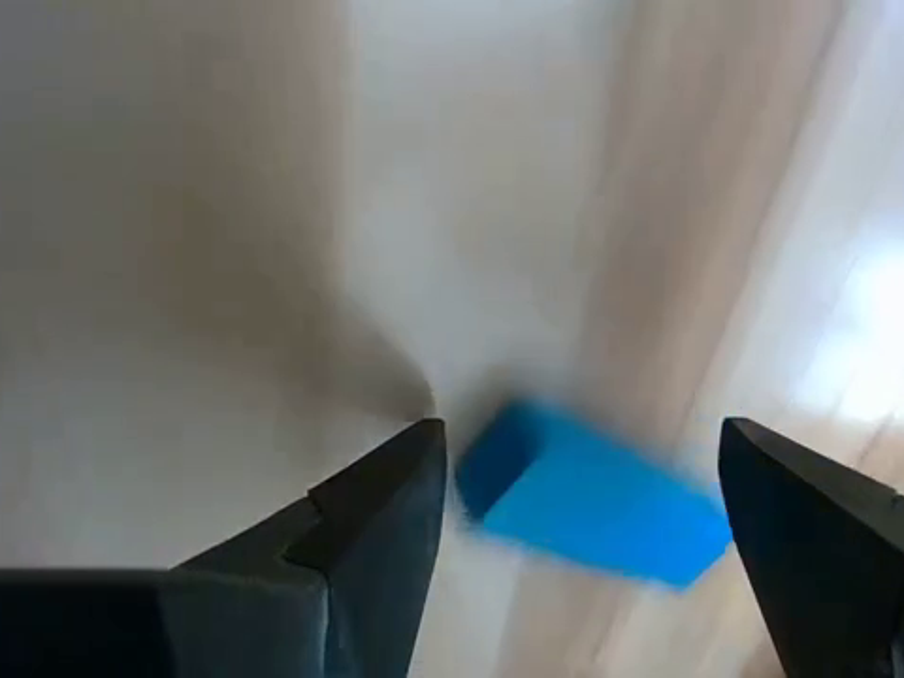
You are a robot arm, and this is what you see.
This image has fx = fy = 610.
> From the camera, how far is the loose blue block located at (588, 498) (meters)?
0.123 m.
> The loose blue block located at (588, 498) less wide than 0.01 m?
No.
